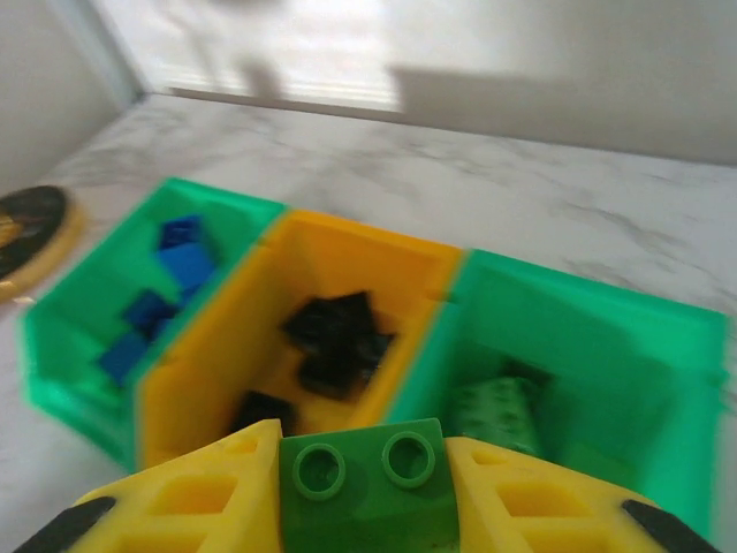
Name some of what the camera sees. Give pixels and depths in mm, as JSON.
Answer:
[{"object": "dark round disc", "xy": [28, 224], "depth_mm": 453}, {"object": "green lego", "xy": [366, 482], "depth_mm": 79}]

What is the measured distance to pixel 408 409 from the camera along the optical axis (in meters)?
0.195

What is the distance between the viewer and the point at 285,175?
453 mm

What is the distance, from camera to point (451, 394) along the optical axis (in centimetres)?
23.1

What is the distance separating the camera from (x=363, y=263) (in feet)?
0.937

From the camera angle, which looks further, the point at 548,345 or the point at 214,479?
the point at 548,345

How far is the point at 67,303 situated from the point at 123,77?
489mm

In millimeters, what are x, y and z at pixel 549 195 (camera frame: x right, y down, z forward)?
(148, -69, 367)

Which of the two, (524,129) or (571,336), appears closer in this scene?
(571,336)

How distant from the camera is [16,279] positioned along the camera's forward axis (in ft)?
1.349

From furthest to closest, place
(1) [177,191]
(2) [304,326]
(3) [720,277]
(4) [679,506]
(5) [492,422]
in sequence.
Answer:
(1) [177,191] → (3) [720,277] → (2) [304,326] → (5) [492,422] → (4) [679,506]

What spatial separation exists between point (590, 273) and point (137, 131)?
1.812 feet

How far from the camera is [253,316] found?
0.910ft

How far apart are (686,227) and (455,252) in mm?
198

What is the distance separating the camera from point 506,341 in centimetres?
27.4

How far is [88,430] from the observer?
10.73 inches

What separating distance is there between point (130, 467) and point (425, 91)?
0.405 m

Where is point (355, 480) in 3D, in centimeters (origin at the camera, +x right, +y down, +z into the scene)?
(-0.2, 3.5, 7.9)
